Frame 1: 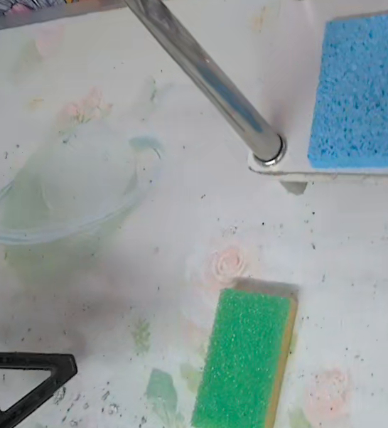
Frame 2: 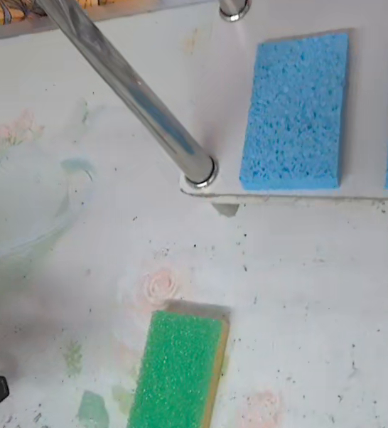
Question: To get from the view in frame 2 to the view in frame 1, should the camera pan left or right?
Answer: left

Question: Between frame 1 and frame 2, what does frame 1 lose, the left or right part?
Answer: right

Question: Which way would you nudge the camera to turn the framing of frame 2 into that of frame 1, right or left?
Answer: left

